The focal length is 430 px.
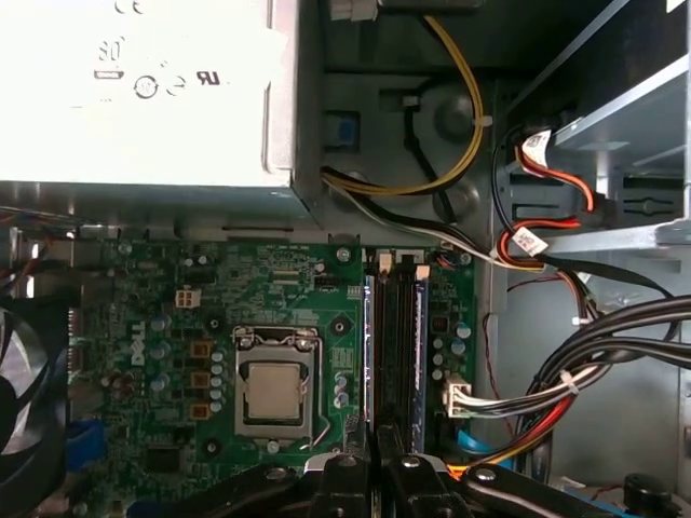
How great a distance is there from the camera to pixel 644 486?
0.793ft

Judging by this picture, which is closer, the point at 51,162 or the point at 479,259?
the point at 51,162

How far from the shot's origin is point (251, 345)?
253 millimetres

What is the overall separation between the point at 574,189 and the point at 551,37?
0.10 metres

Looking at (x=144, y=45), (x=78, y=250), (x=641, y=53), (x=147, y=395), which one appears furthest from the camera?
(x=147, y=395)

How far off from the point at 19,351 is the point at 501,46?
0.27m

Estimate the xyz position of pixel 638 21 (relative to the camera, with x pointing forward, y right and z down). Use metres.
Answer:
(0.142, 0.099, -0.082)

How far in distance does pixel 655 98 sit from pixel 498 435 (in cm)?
19.8

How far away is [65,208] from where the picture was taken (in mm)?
190

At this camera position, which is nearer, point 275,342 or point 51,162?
point 51,162

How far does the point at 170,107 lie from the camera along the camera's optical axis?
11.5cm

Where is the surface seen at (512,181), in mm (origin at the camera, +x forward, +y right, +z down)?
(261, 103, -51)

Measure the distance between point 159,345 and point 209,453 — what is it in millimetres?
72

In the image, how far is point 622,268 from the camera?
7.73 inches

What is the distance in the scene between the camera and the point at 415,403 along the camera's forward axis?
0.785ft

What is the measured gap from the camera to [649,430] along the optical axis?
276mm

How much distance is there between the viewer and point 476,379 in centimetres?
26.3

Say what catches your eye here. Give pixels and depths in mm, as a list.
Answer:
- processor socket (275, 389): 249 mm
